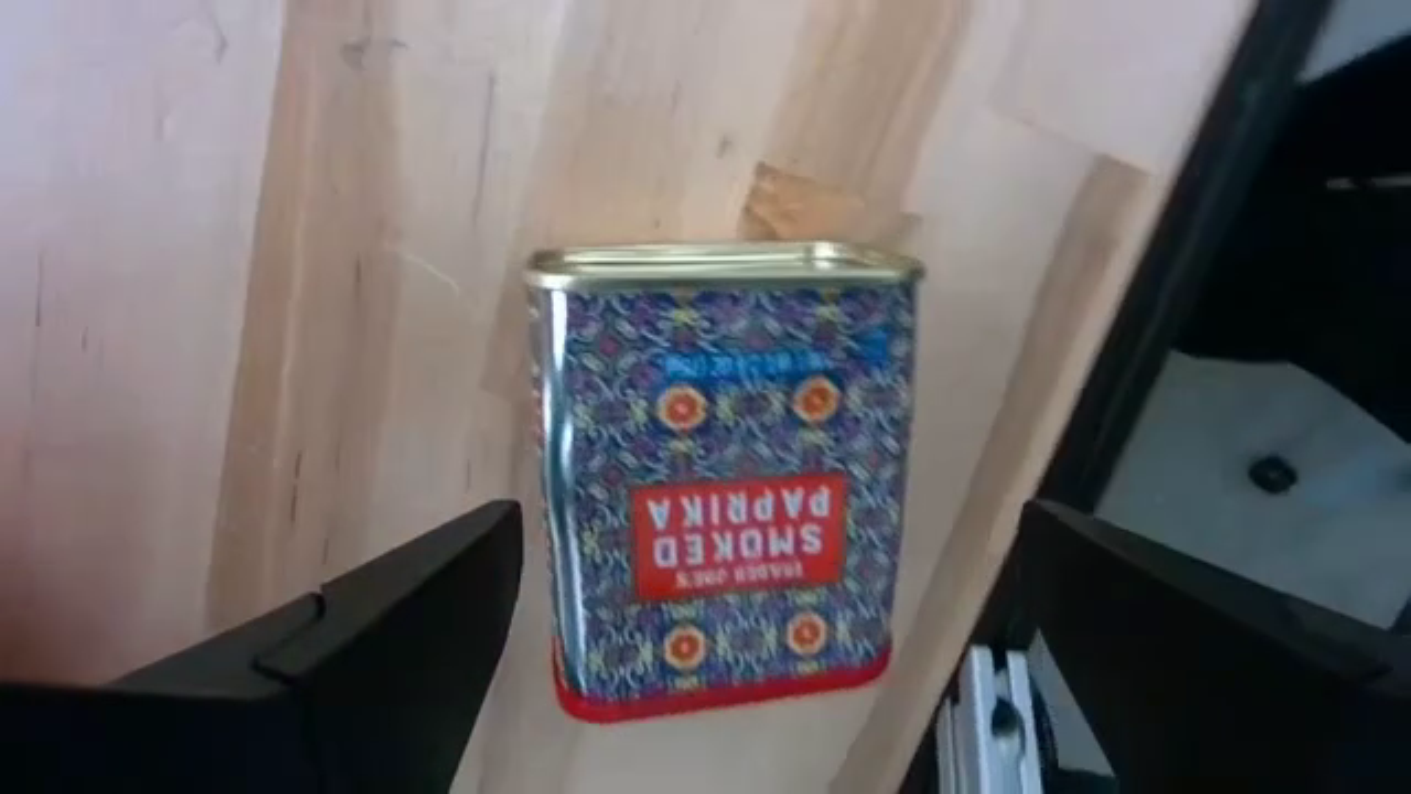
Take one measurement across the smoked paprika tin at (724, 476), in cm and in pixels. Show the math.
Real span ≈ 6.3 cm
Endpoints: (542, 488), (905, 466)
Apparent span = √((905 − 542)² + (488 − 466)²) = 364 px
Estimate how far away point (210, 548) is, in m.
0.151
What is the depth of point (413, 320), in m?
0.145
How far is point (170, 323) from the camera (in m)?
0.137
